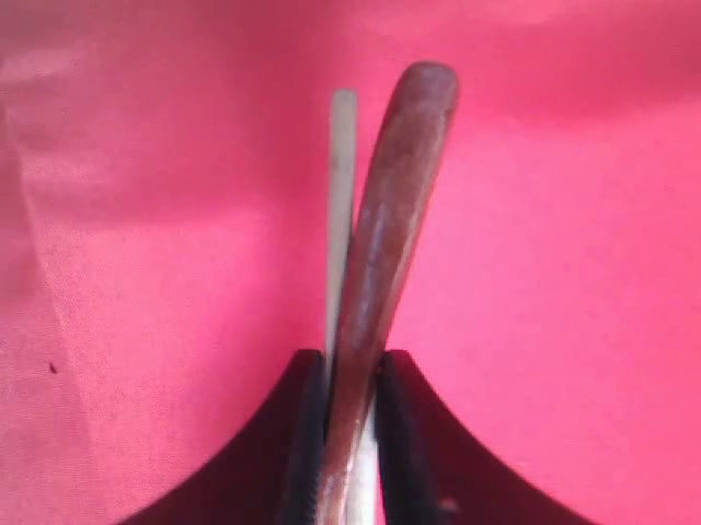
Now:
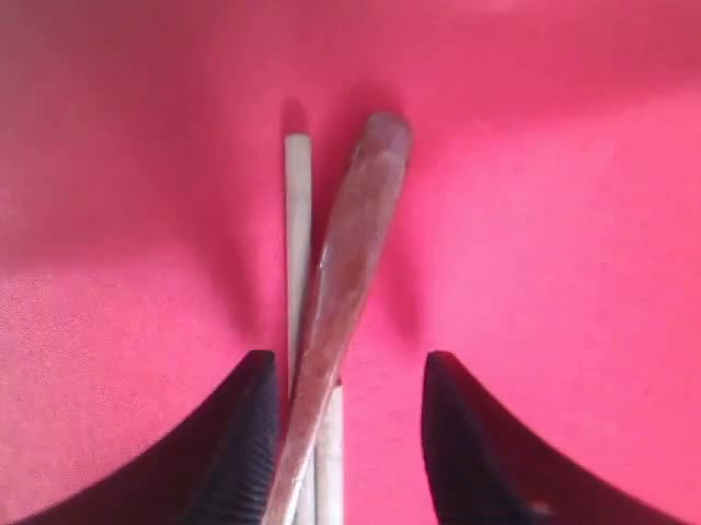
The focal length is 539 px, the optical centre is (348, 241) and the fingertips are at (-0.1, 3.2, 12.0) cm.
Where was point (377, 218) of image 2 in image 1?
[413, 177]
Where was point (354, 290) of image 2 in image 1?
[390, 257]
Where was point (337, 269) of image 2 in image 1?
[374, 233]
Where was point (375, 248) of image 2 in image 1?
[411, 211]
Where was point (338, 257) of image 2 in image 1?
[376, 224]
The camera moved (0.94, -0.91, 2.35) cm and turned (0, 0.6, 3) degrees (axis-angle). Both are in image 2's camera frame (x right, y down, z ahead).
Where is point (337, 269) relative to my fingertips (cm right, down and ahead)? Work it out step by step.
Match in image 1: (374, 233)
Lens distortion: small
With the camera's turn undone = (374, 233) rotated by (0, -0.6, -3) degrees = (368, 232)
Shift in y = 232 − 269 = -37 px
Pixels from centre = 232 − 241 = -9 px
Depth = (focal length × move down − pixels from centre × move ahead) ÷ shift = (539 × (-0.91) − (-9) × 2.35) ÷ (-37) = (-490.49 − (-21.15)) ÷ (-37) = -469.34 ÷ (-37) = 12.7 cm
Right of the camera = (x − centre x) × depth ÷ focal length = (337 − 348) × 12.7 ÷ 539 = -0.3 cm
Down from the camera = (y − centre y) × depth ÷ focal length = (269 − 241) × 12.7 ÷ 539 = 0.7 cm
From the fingertips = (right, down, depth) − fingertips = (-0.3, 0.7, 12.7) − (-0.1, 3.2, 12.0) = (-0.2, -2.5, 0.7) cm
If I closed now, would that point be between the fingertips? no
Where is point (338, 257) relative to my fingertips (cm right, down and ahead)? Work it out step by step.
Match in image 1: (376, 224)
Lens distortion: small
With the camera's turn undone = (376, 224) rotated by (0, -0.6, -3) degrees = (369, 223)
Shift in y = 223 − 257 = -34 px
Pixels from centre = 223 − 241 = -18 px
Depth = (focal length × move down − pixels from centre × move ahead) ÷ shift = (539 × (-0.91) − (-18) × 2.35) ÷ (-34) = (-490.49 − (-42.3)) ÷ (-34) = -448.19 ÷ (-34) = 13.2 cm
Right of the camera = (x − centre x) × depth ÷ focal length = (338 − 348) × 13.2 ÷ 539 = -0.2 cm
Down from the camera = (y − centre y) × depth ÷ focal length = (257 − 241) × 13.2 ÷ 539 = 0.4 cm
From the fingertips = (right, down, depth) − fingertips = (-0.2, 0.4, 13.2) − (-0.1, 3.2, 12.0) = (-0.1, -2.8, 1.2) cm
If I closed now, would that point be between the fingertips? no
